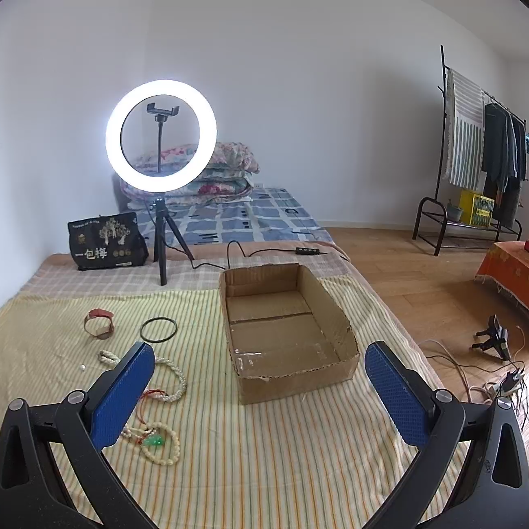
[request] From the camera's view, compared with the black snack bag at column 112, row 241, is the clothes rack at column 440, row 217 right or left? Answer in JSON.
[reply] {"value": "right"}
[request] From what you can see, is the box at column 290, row 338 narrow enough to fit between fingers opened to 30 cm? Answer in JSON.
[reply] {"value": true}
[request] The yellow striped cloth at column 320, row 458: which way does the clothes rack at column 440, row 217 have to move to get there, right or left? Answer in JSON.
[reply] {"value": "left"}
[request] The box at column 290, row 338 stays where it is. Does the clothes rack at column 440, row 217 need to be moved left or right to reach it? Answer in JSON.
[reply] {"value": "left"}
[request] As the frame is displayed, does the box at column 290, row 338 sit down or up from the yellow striped cloth at column 320, row 458? Answer in JSON.
[reply] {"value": "up"}
[request] Judging by depth from the camera, is the yellow striped cloth at column 320, row 458 closer or farther than the clothes rack at column 440, row 217? Answer in JSON.
[reply] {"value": "closer"}
[request] Is the box at column 290, row 338 a place that the black snack bag at column 112, row 241 reaches by moving closer to the camera or farther from the camera? Answer in JSON.
[reply] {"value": "closer"}
[request] The black snack bag at column 112, row 241 doesn't move. Which direction in the frame, up or down, does the yellow striped cloth at column 320, row 458 have to travel to reach it? Answer in JSON.
[reply] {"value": "up"}
